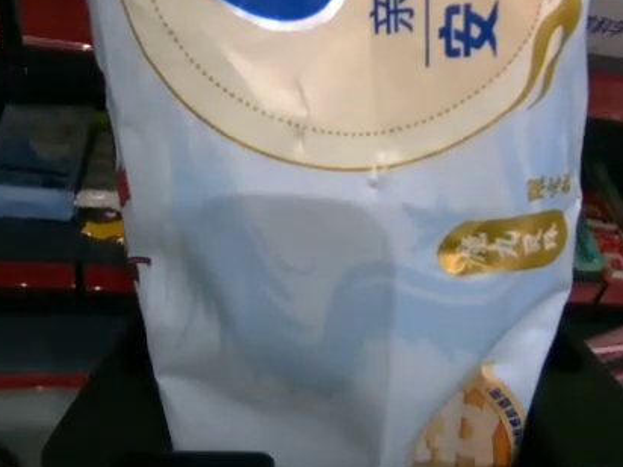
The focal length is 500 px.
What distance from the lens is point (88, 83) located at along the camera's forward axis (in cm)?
76.9

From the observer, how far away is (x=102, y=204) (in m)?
0.69

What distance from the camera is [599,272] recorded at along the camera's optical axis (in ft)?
2.86

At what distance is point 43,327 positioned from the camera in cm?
99.3

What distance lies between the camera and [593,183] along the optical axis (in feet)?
3.23

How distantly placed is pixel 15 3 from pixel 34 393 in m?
0.91

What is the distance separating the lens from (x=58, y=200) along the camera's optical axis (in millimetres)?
673

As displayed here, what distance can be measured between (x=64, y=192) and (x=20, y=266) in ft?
0.39

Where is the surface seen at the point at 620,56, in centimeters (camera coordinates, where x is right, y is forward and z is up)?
(28.1, 46.6, 16.2)

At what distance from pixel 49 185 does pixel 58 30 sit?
1.241 ft

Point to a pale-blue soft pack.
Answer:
[337,239]

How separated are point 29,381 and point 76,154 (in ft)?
1.75

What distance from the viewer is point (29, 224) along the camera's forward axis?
0.68m

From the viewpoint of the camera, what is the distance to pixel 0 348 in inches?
37.75

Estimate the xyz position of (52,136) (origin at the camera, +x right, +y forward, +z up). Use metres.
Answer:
(-0.381, 0.713, 0.142)
